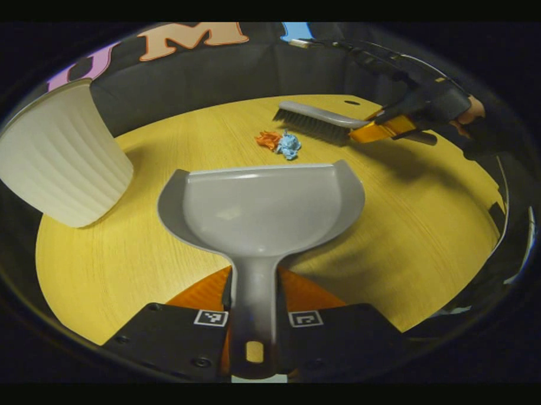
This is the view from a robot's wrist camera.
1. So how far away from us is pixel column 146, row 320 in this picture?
52 millimetres
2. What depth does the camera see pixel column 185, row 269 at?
156 millimetres
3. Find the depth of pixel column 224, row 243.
171 millimetres
